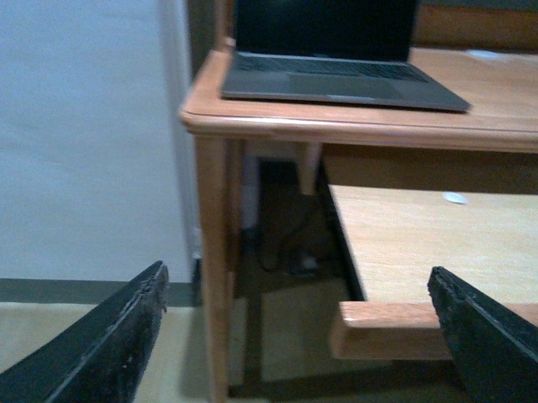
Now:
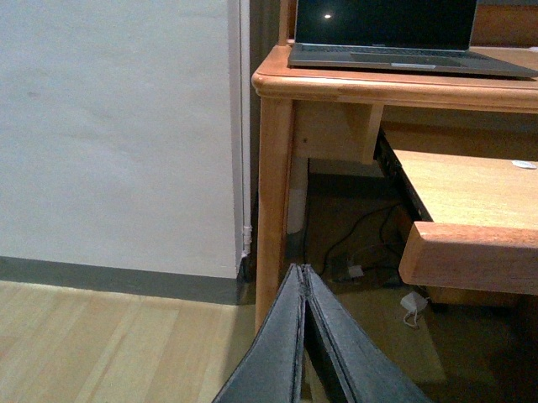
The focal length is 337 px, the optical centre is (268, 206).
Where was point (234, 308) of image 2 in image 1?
[191, 310]
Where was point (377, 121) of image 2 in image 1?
[315, 157]
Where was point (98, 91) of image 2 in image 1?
[15, 98]
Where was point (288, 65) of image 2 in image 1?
[221, 97]
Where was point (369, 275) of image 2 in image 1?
[322, 266]
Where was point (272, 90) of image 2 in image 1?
[202, 130]
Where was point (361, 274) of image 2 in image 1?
[315, 265]
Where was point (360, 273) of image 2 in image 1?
[313, 265]
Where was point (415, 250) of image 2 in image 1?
[342, 334]
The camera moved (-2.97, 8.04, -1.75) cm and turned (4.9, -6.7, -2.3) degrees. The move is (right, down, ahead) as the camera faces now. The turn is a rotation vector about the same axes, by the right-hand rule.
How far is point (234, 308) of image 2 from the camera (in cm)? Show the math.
In image 1: (191, 310)
Lens distortion: small
With the camera's turn undone = (191, 310) rotated by (-4.9, 6.7, 2.3) degrees = (225, 338)
Shift in y = 338 - 308 = 30 px
Pixels from centre = 338 - 206 = 132 px
Depth = (focal length * move down - pixels from centre * move ahead) / shift = (337 * 8.04 - 132 * (-1.75)) / 30 = (2709.48 - (-231)) / 30 = 2940.48 / 30 = 98.0 cm
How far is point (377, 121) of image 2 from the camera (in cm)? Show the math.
In image 1: (315, 157)
Lens distortion: small
With the camera's turn undone = (315, 157) rotated by (-4.9, 6.7, 2.3) degrees = (357, 188)
Shift in y = 188 - 121 = 67 px
Pixels from centre = 188 - 206 = -18 px
Depth = (focal length * move down - pixels from centre * move ahead) / shift = (337 * 8.04 - (-18) * (-1.75)) / 67 = (2709.48 - 31.5) / 67 = 2677.98 / 67 = 40.0 cm
